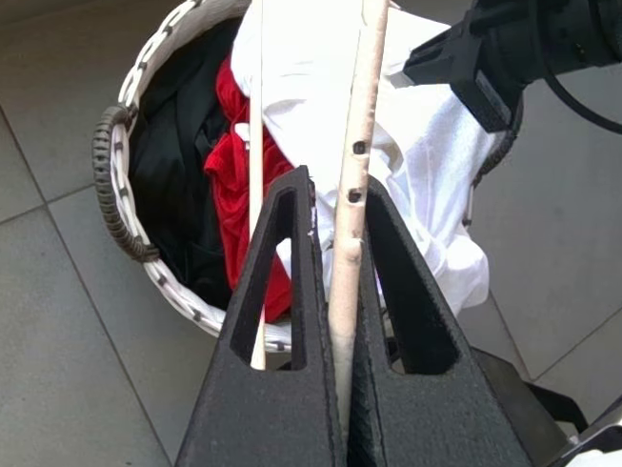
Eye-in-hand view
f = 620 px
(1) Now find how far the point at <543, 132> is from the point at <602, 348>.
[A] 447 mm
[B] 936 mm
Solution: [A] 447 mm
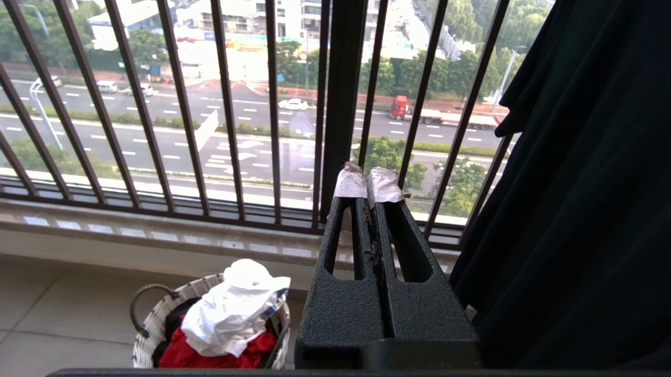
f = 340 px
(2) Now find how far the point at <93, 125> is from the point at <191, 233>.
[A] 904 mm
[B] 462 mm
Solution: [B] 462 mm
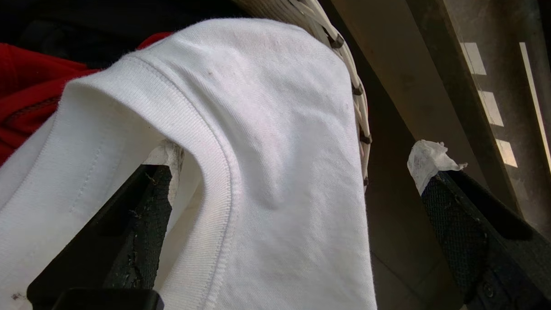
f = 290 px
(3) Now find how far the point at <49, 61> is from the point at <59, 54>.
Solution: 9 mm
